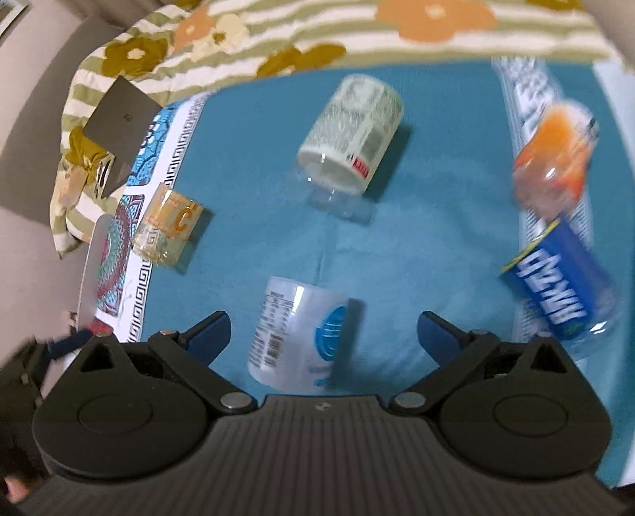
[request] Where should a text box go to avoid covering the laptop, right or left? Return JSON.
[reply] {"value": "right"}
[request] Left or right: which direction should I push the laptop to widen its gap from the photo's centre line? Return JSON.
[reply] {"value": "left"}
